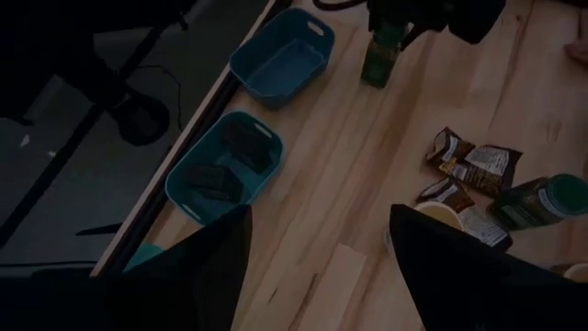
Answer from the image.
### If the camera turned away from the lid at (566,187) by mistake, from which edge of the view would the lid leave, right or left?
Right

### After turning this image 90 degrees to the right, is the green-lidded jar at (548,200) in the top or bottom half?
Bottom

